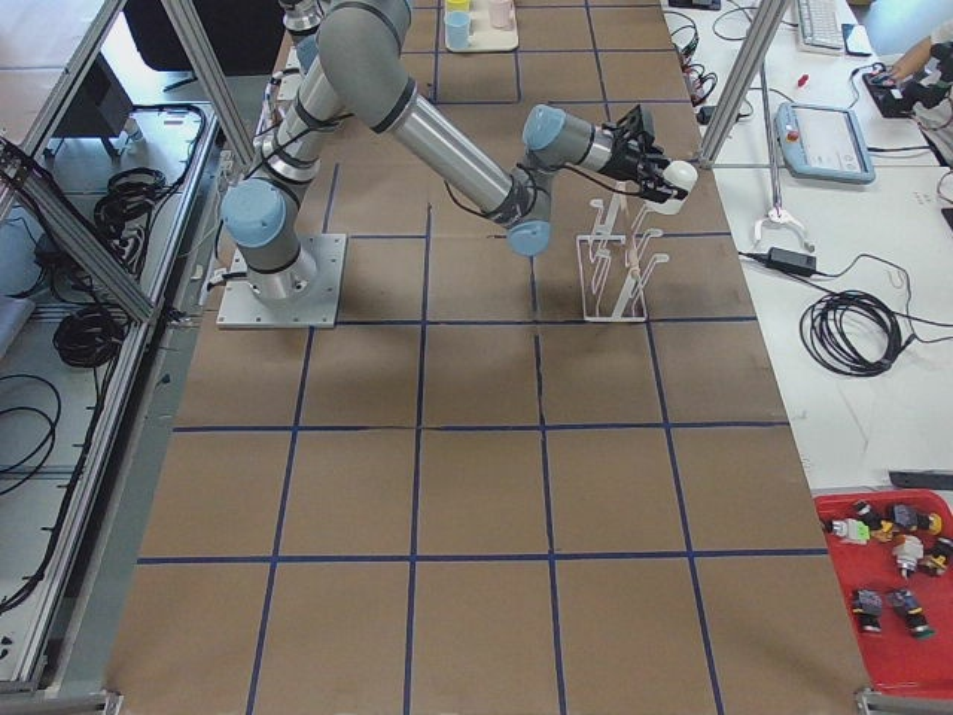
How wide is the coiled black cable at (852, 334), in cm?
23.6
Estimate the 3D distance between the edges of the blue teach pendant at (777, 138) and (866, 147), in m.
0.23
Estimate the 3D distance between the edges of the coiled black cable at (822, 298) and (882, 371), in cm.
20.3
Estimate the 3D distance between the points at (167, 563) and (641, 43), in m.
1.81
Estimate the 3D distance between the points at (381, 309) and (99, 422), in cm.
120.7
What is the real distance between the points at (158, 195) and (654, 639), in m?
2.37
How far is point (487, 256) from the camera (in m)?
1.26
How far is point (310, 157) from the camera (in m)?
1.06
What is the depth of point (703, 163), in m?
1.39
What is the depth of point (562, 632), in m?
0.89
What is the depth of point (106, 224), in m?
2.13
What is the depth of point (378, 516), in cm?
97.9
